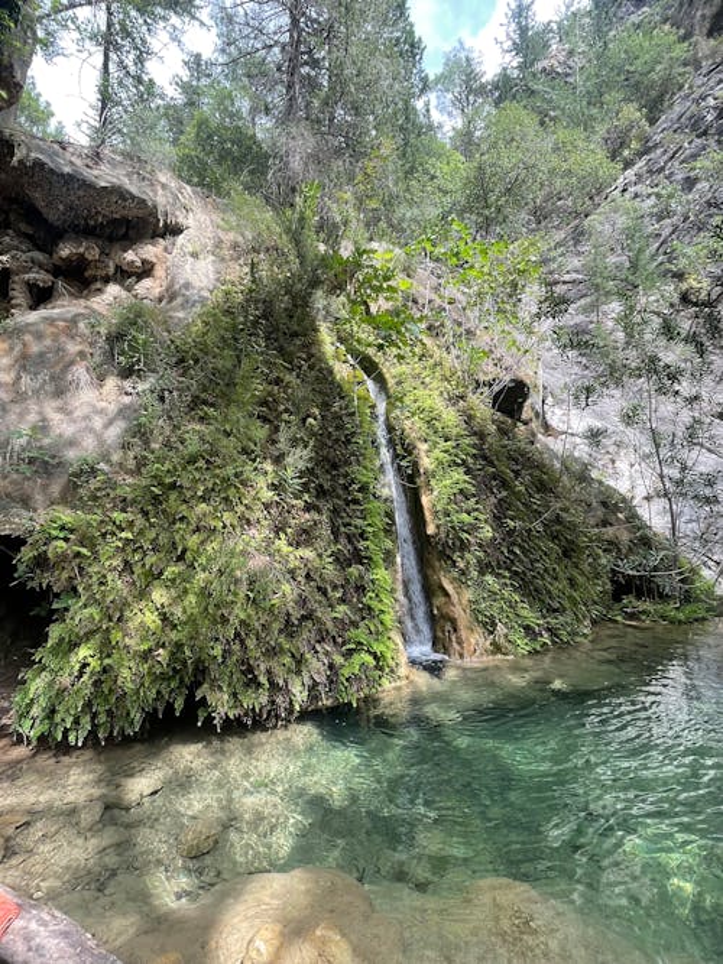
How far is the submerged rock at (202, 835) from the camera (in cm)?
289.3
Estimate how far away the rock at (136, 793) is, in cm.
330.3
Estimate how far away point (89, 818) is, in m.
3.037
